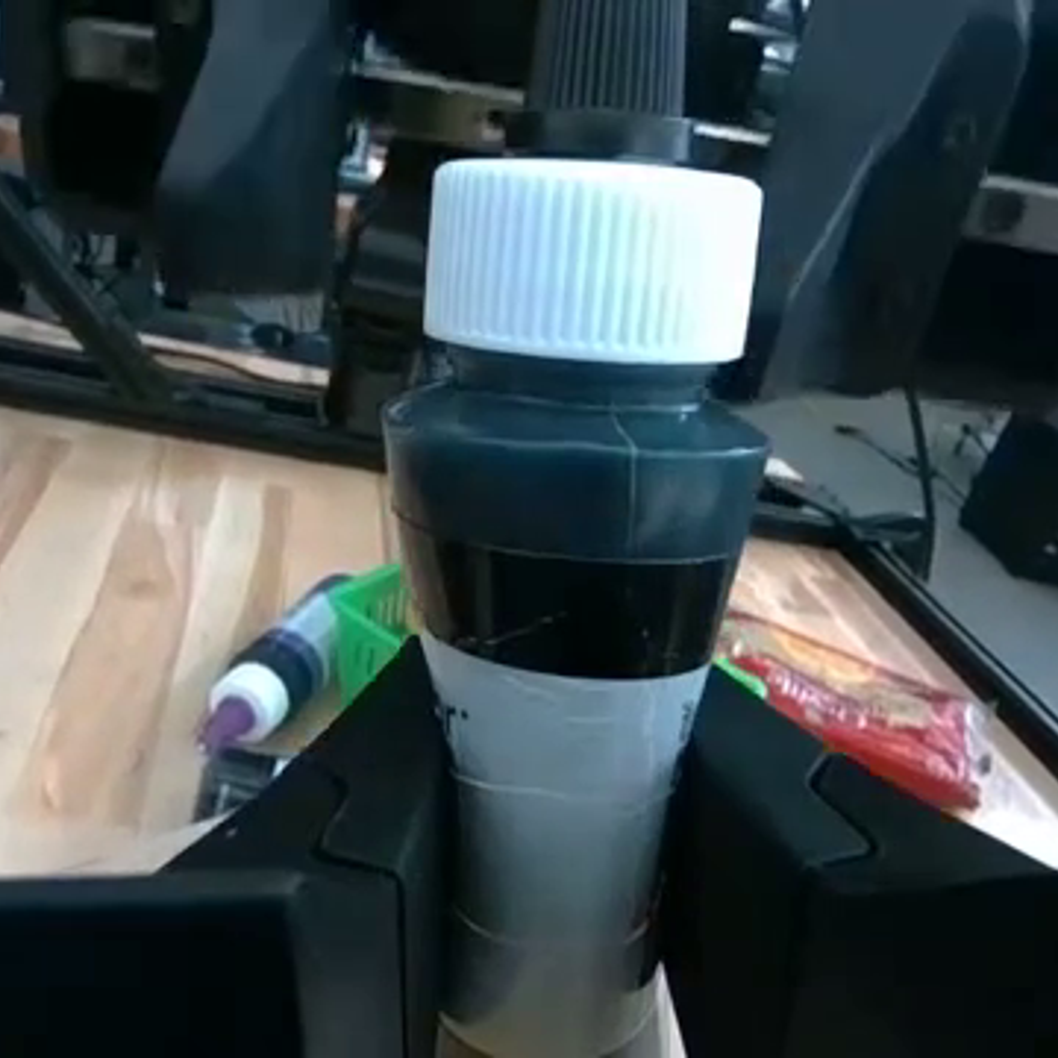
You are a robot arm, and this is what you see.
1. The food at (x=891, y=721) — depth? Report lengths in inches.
I'd estimate 18.6 inches.
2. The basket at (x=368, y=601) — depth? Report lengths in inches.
I'd estimate 15.7 inches.
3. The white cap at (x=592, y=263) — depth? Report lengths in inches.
I'd estimate 2.9 inches.
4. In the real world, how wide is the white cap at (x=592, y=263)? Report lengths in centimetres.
I'd say 1.5 centimetres.
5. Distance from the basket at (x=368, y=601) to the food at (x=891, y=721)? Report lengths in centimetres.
I get 27.1 centimetres.
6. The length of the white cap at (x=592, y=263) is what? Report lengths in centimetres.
2.7 centimetres or so.
